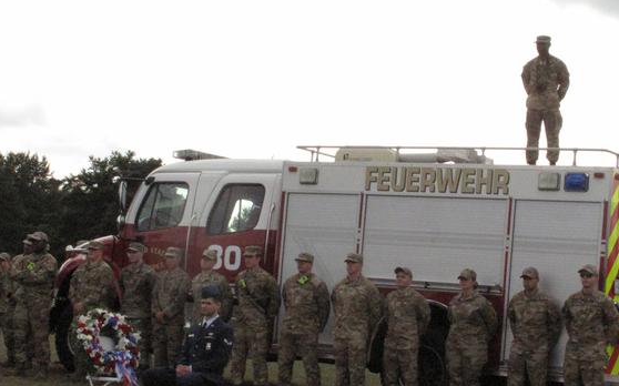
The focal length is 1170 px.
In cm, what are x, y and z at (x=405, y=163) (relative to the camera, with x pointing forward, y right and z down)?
(1367, 113, -34)

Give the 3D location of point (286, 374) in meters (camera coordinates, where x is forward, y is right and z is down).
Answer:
(13.91, -0.27, 2.16)

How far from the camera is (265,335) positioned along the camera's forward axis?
1386cm

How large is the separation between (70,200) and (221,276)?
177ft

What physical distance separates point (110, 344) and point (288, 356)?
2.83 meters

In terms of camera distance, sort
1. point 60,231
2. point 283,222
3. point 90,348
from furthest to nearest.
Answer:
point 60,231 → point 283,222 → point 90,348

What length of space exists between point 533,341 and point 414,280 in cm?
171

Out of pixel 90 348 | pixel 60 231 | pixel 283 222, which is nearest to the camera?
pixel 90 348

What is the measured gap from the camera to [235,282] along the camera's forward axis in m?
14.1

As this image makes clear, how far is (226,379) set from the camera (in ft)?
47.9

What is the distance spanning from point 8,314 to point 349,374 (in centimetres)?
537

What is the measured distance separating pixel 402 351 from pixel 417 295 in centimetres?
66

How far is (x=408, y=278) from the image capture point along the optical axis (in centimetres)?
1282

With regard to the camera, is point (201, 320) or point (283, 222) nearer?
point (201, 320)

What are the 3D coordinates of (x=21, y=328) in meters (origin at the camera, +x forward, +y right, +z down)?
(15.58, -3.80, 1.80)

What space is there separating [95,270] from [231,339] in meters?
4.12

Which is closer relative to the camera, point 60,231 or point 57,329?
point 57,329

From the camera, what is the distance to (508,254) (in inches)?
500

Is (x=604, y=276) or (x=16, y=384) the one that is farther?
(x=16, y=384)

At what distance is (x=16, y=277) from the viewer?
15.5m

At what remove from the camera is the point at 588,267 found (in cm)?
1175

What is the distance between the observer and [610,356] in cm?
1223

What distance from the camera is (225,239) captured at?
1483 cm
